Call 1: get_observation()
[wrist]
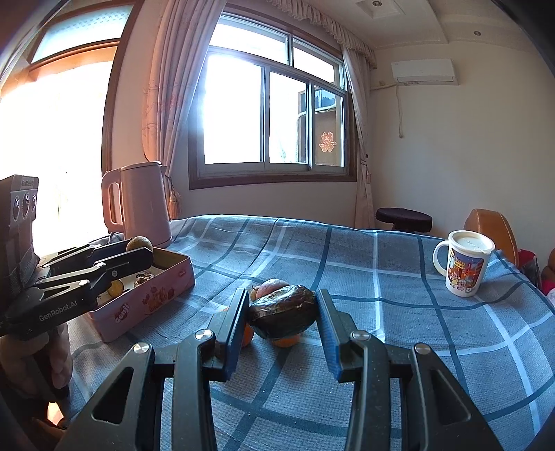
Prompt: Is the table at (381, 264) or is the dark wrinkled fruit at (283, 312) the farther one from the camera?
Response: the table

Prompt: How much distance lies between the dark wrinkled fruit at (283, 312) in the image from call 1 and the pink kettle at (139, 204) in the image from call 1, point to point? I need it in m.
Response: 0.51 m

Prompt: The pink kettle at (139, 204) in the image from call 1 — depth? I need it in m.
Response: 0.44 m

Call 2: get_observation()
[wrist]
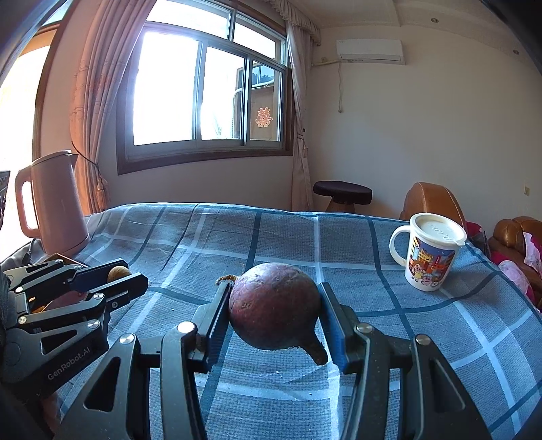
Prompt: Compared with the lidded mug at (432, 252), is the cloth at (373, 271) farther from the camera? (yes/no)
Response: yes

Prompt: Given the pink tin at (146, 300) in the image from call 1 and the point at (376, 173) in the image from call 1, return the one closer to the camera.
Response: the pink tin at (146, 300) in the image from call 1

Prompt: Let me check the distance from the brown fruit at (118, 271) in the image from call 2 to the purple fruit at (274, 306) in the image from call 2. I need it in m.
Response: 0.13 m

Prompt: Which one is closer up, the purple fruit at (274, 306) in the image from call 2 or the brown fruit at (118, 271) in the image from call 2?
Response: the purple fruit

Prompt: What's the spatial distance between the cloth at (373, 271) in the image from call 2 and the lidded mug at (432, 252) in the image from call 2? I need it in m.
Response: 0.11 m

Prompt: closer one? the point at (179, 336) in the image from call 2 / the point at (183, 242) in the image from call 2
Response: the point at (179, 336) in the image from call 2

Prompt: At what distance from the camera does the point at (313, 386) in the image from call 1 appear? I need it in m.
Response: 0.16 m

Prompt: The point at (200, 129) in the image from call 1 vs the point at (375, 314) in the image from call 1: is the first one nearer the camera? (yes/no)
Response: no

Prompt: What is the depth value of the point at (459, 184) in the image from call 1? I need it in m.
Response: 1.58 m

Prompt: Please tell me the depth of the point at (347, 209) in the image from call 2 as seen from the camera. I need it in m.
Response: 1.95 m

